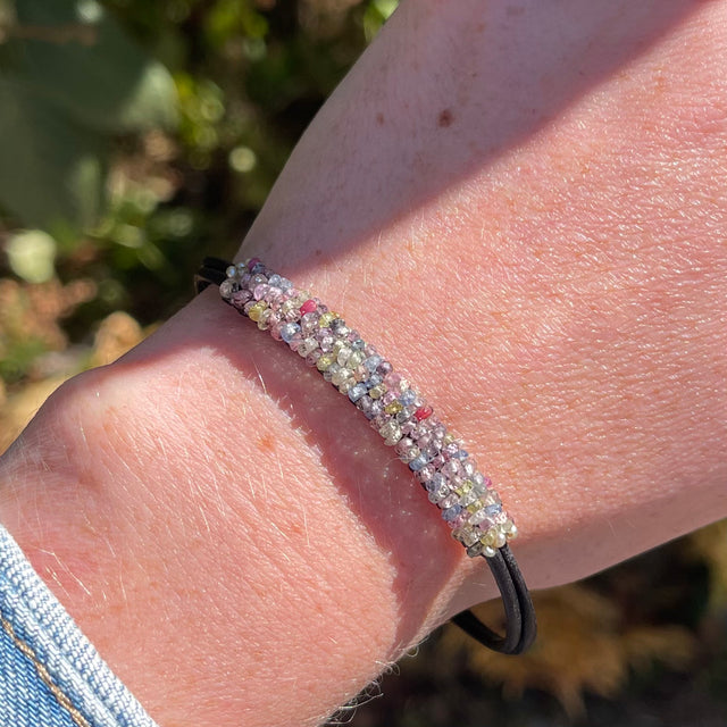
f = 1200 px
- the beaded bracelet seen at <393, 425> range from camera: 15.5 cm
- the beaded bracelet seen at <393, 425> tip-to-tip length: 6.4 cm
